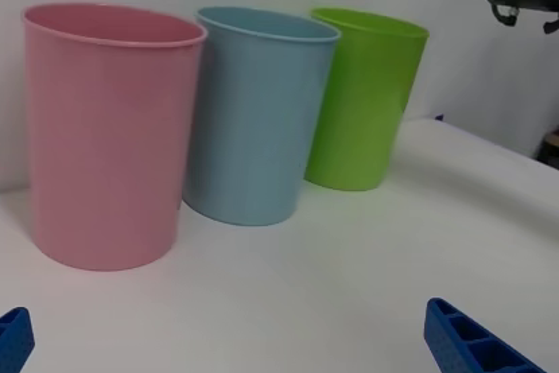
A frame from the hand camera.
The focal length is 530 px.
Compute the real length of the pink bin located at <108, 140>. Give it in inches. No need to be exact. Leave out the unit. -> 10
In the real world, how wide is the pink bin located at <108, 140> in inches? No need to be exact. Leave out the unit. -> 5
